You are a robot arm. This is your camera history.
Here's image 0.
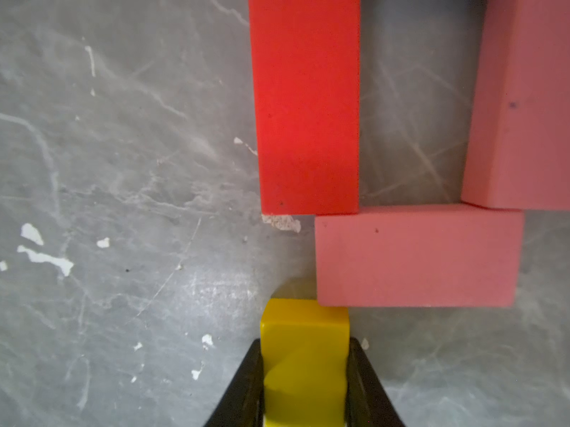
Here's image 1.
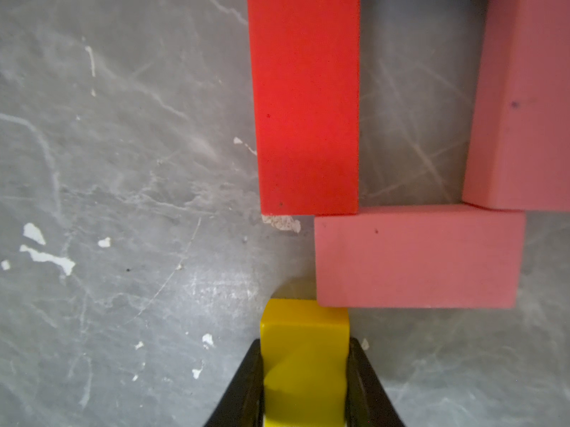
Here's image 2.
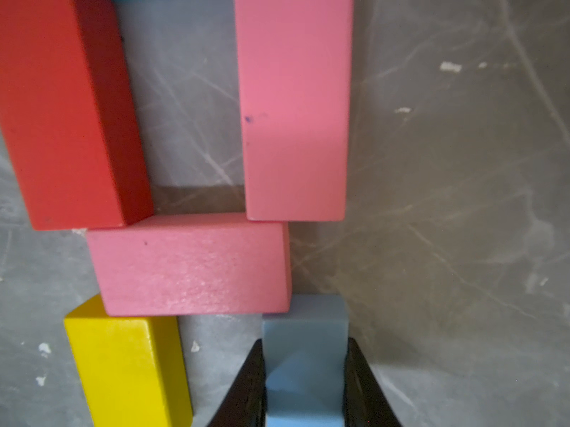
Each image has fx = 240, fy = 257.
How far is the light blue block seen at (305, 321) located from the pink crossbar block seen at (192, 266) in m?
I get 0.040 m.
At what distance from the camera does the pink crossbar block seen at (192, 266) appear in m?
Its depth is about 0.078 m.
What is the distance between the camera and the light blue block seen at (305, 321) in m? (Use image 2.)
Around 0.078 m.
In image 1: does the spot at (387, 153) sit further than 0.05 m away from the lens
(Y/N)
Y
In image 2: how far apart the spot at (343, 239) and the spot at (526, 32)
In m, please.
The distance is about 0.079 m.
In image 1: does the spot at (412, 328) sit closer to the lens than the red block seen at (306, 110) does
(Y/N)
N
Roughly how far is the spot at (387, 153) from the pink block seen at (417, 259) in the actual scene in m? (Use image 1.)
Best guess: 0.033 m.
